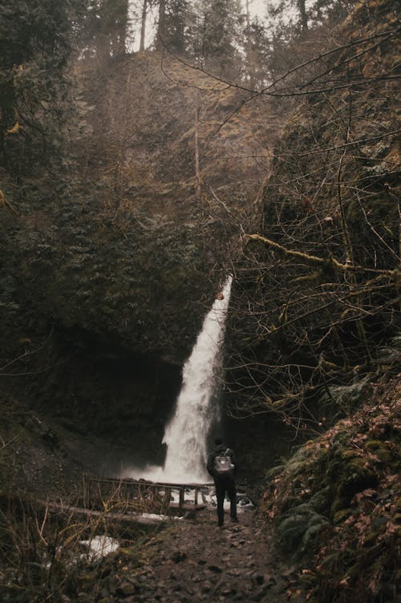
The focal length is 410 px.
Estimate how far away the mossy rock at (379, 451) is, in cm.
428.9
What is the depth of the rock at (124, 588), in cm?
480.9
